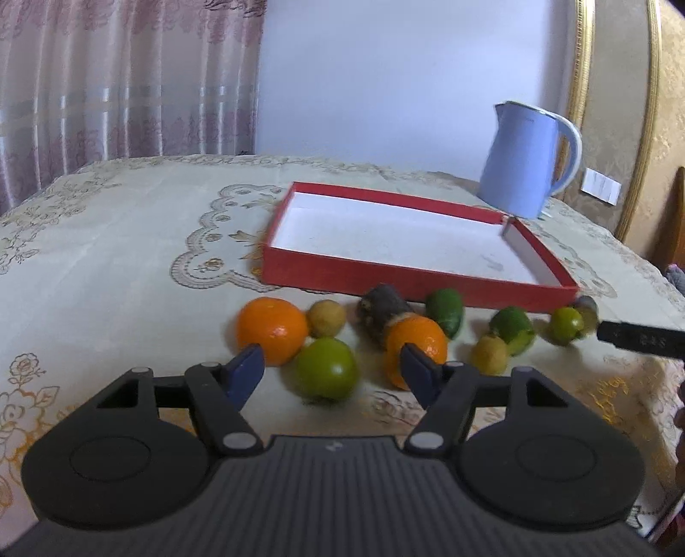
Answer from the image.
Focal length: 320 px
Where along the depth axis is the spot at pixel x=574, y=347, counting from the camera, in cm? around 22.9 centimeters
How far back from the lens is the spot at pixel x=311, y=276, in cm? around 25.2 centimeters
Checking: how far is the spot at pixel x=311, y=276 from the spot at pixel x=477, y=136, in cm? around 109.1 centimeters
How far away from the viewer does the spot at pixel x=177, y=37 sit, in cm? around 70.3 centimeters
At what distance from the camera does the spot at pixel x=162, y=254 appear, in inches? around 11.0 inches
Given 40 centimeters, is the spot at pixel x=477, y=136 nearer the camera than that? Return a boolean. false
